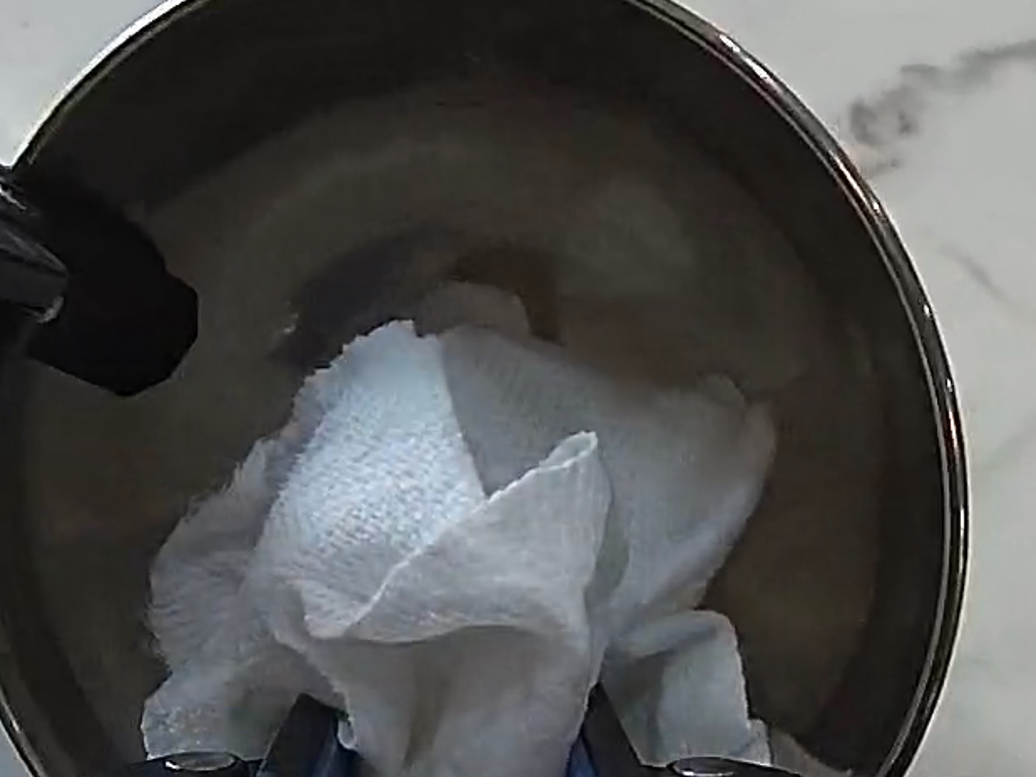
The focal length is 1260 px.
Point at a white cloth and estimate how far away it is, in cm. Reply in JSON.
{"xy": [469, 530], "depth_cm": 11.4}
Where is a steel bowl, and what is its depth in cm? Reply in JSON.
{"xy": [340, 136], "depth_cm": 13.0}
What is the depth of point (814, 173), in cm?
11.1
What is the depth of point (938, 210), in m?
0.296
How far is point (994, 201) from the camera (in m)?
0.302
